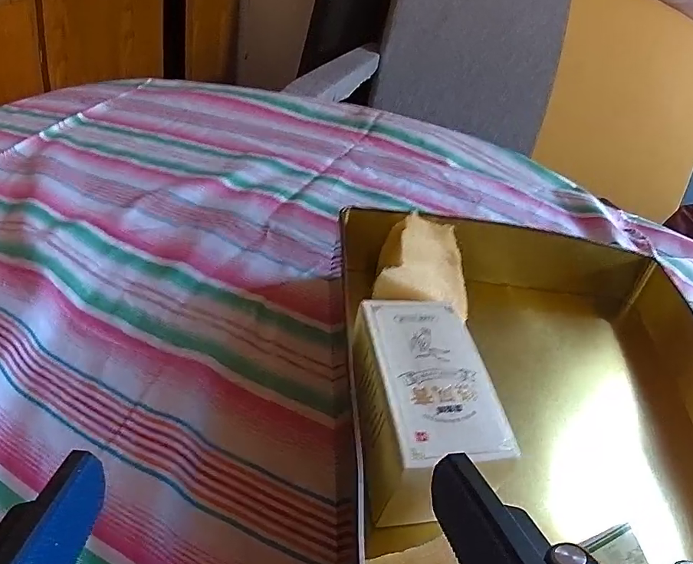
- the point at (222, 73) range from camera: 125.7cm.
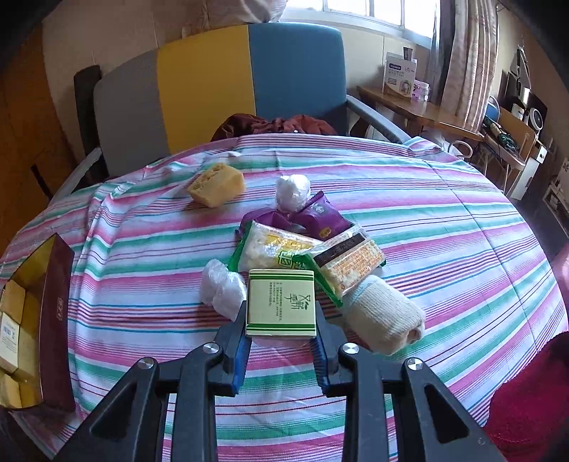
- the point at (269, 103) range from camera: 70.9cm.
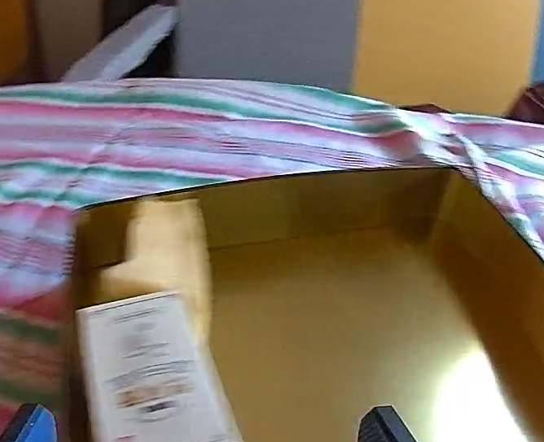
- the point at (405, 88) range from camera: 98.8cm.
